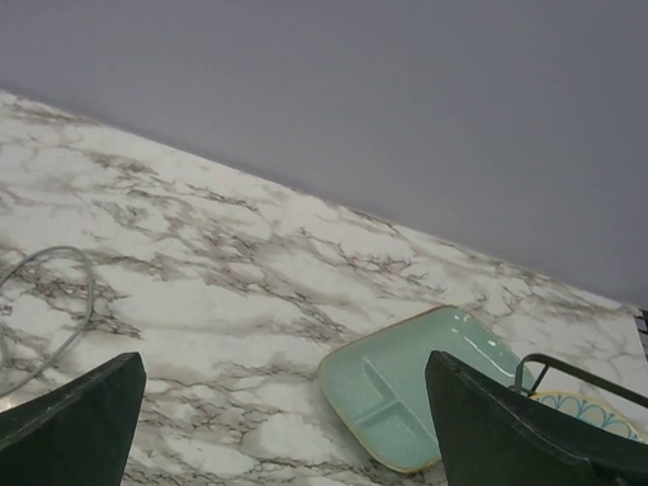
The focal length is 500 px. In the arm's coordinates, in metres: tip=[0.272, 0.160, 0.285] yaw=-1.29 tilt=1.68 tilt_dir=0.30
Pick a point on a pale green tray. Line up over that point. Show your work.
Pale green tray: pixel (370, 378)
Going straight down, the gripper lands: below the picture
Offset right in the picture ≈ 0.126 m
Offset up in the picture ≈ 0.204 m
Picture right, in the arm's axes = (cos(yaw), sin(yaw)) = (cos(-1.29), sin(-1.29)) = (0.277, -0.961)
Picture up, in the arm's axes = (-sin(yaw), cos(yaw)) = (0.961, 0.277)
Move = offset right × picture right + offset up × picture up = 0.126 × (0.277, -0.961) + 0.204 × (0.961, 0.277) = (0.231, -0.065) m
New position = tip + move = (0.272, 0.160) + (0.231, -0.065) = (0.503, 0.095) m
Distance to move = √(0.231² + (-0.065)²) = 0.240 m
Lined up before the move (within 0.02 m)? 0.240 ≥ 0.02, so no
